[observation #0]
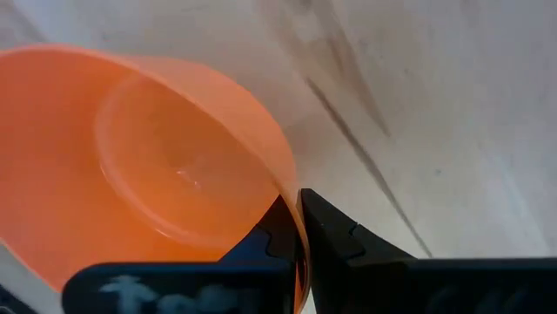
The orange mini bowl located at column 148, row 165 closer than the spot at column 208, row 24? No
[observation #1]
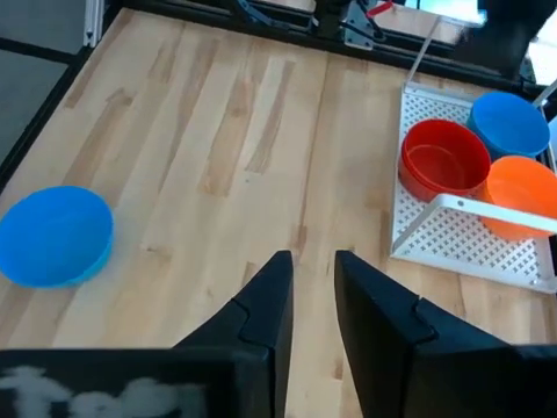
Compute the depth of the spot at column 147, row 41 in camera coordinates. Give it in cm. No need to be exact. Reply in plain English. The spot at column 147, row 41 sits about 63 centimetres away.
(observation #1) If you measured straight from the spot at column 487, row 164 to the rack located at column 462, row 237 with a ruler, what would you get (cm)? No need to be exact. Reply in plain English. About 10 centimetres, straight-line.
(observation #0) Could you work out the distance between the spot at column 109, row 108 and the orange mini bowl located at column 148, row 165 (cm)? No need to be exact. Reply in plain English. About 3 centimetres, straight-line.
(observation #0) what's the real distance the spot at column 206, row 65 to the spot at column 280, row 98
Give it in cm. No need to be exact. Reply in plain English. I'd say 3 centimetres.
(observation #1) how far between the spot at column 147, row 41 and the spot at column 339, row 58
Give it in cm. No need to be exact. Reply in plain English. It comes to 33 centimetres.
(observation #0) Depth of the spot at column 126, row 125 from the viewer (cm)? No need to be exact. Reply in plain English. 13 centimetres from the camera.
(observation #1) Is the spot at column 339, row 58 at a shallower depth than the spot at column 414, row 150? No
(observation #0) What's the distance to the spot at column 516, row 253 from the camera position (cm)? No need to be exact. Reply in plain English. 12 centimetres from the camera.
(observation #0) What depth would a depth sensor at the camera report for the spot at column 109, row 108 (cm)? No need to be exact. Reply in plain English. 12 centimetres.
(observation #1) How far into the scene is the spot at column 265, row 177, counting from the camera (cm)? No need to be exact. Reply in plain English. Around 52 centimetres.
